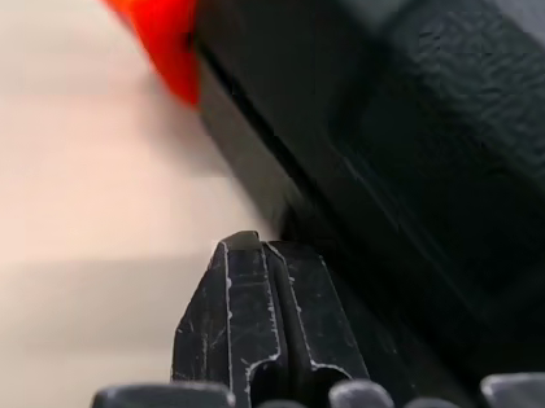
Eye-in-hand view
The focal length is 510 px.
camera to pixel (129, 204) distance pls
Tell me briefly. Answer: Pixel (129, 204) is at a depth of 4.2 in.
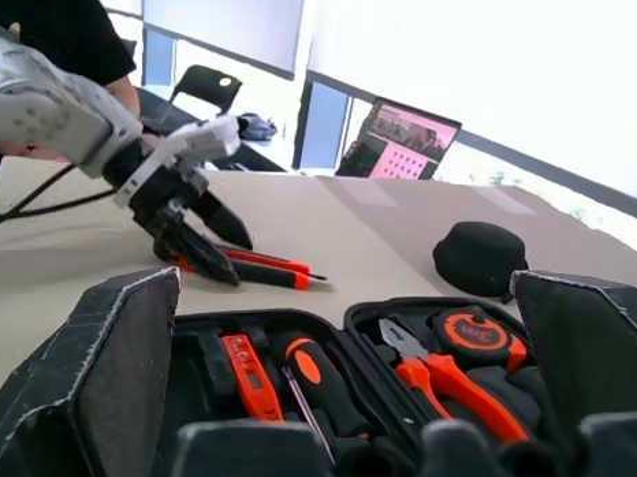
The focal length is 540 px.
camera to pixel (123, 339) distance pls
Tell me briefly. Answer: Pixel (123, 339) is at a depth of 2.8 in.
